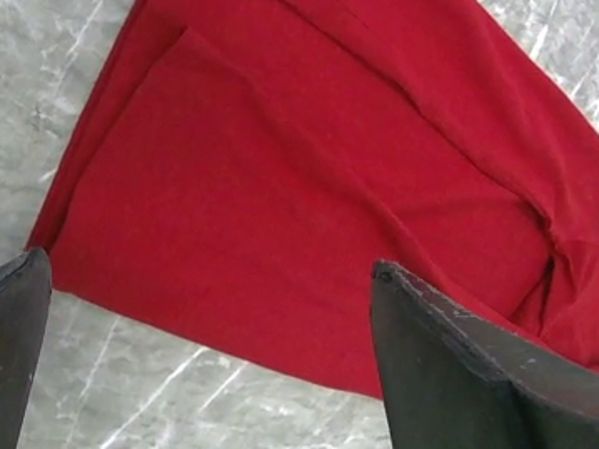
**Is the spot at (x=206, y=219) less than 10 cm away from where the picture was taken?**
no

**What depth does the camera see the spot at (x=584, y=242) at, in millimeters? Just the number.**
547

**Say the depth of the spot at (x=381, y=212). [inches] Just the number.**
15.9

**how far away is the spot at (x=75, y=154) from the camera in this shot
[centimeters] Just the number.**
29.6

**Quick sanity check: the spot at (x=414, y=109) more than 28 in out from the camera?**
no

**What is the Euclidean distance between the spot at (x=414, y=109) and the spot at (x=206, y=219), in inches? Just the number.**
6.3

